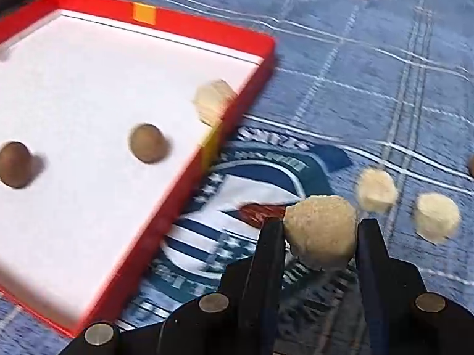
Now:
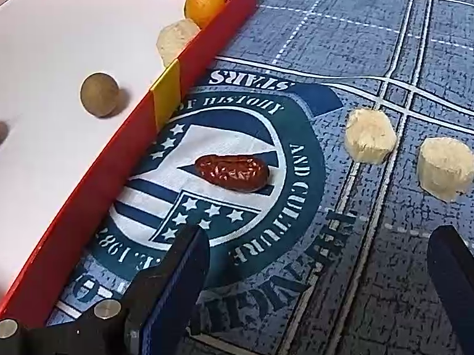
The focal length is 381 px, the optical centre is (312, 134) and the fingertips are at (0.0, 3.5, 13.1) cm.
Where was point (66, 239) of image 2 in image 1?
[134, 267]
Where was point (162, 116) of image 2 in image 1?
[204, 166]
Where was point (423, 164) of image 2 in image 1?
[418, 214]
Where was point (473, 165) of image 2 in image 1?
[457, 216]
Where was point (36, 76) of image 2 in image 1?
[74, 115]
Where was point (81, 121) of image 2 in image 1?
[126, 164]
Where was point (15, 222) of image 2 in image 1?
[69, 250]
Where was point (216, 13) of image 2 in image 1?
[247, 79]
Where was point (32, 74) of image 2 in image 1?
[70, 114]
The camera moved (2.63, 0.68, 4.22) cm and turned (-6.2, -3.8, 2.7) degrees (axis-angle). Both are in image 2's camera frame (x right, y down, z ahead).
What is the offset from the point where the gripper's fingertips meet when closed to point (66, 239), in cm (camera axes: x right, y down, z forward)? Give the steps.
In image 1: (134, 267)
Lens distortion: too large to triangulate
Depth by eye ≈ 12.1 cm
Right of the camera ≈ -9.5 cm
Down from the camera ≈ 4.1 cm
From the fingertips = (right, down, depth) - fingertips = (-9.5, 4.1, 12.1) - (0.0, 3.5, 13.1) = (-9.5, 0.6, -1.0) cm
Would closing now pinch that exact spot? no
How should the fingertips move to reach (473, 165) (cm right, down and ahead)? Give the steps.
In image 1: (457, 216)
Lens distortion: too large to triangulate
Depth by eye ≈ 16.1 cm
Right of the camera ≈ 7.3 cm
Down from the camera ≈ 1.4 cm
From the fingertips = (right, down, depth) - fingertips = (7.3, 1.4, 16.1) - (0.0, 3.5, 13.1) = (7.3, -2.1, 3.0) cm
Would closing now pinch that exact spot? no
